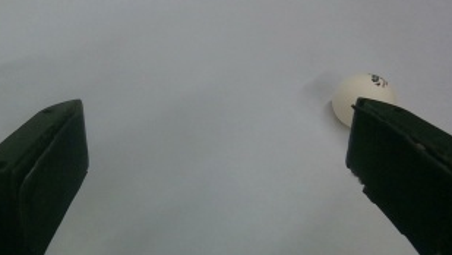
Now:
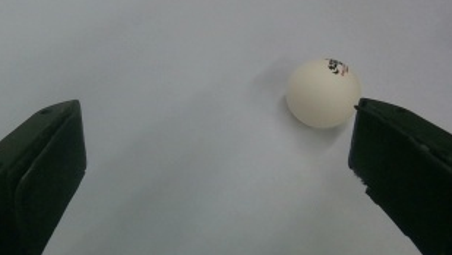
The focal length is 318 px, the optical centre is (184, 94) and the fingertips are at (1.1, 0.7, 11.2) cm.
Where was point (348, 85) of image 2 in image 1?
[387, 95]
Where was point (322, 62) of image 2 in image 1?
[366, 76]
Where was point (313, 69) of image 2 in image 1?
[357, 81]
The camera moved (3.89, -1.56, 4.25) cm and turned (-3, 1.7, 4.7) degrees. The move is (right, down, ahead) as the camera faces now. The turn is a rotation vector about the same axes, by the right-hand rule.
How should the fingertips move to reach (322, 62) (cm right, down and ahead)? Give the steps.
Same point in image 1: (366, 76)
Lens distortion: small
With the camera's turn undone = (366, 76) rotated by (3, -1.7, -4.7) degrees = (352, 45)
Shift in x = 352 - 322 = 30 px
Pixels from centre = 352 - 184 = 168 px
Depth = (focal length * move right - pixels from centre * move ahead) / shift = (318 * 3.89 - 168 * 4.25) / 30 = (1237.02 - 714) / 30 = 523.02 / 30 = 17.4 cm
Right of the camera = (x - centre x) * depth / focal length = (322 - 184) * 17.4 / 318 = 7.6 cm
Down from the camera = (y - centre y) * depth / focal length = (62 - 94) * 17.4 / 318 = -1.8 cm
From the fingertips = (right, down, depth) - fingertips = (7.6, -1.8, 17.4) - (1.1, 0.7, 11.2) = (6.5, -2.5, 6.2) cm
Would the fingertips close on that exact spot? no
